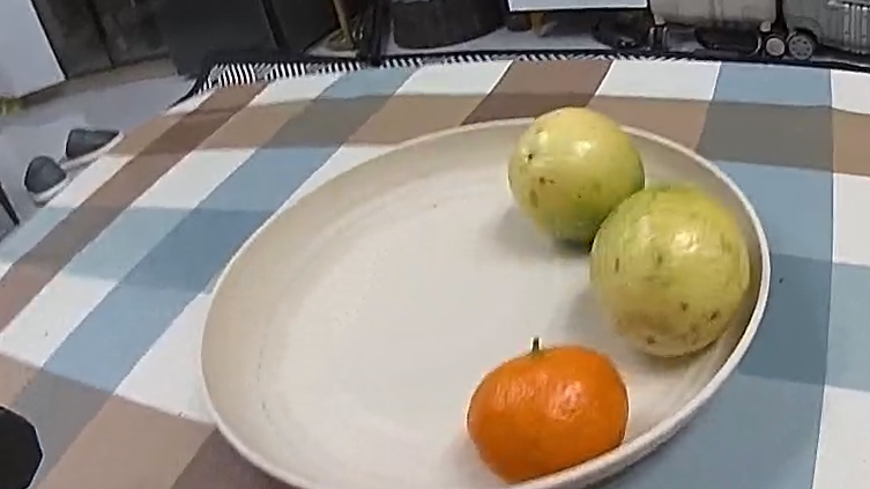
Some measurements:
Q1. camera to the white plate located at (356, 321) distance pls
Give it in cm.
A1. 26.3 cm

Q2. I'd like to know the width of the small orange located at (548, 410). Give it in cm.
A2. 4.1 cm

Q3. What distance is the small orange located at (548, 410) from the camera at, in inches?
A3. 6.6 in

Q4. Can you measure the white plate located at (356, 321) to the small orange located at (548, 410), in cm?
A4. 11.6 cm

